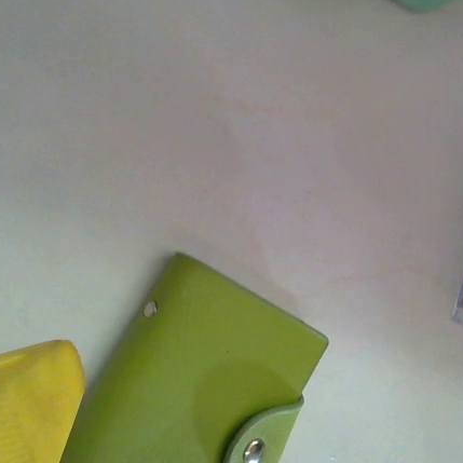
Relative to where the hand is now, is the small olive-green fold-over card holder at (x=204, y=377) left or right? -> Left
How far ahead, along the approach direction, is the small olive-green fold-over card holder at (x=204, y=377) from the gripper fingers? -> 1.6 in
